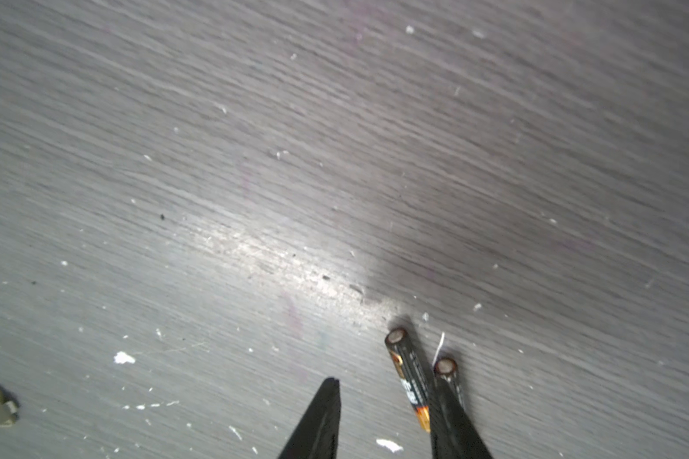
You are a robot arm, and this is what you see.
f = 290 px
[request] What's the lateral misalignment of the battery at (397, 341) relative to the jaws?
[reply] right 0.006 m
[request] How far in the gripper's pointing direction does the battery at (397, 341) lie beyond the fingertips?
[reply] 0.023 m
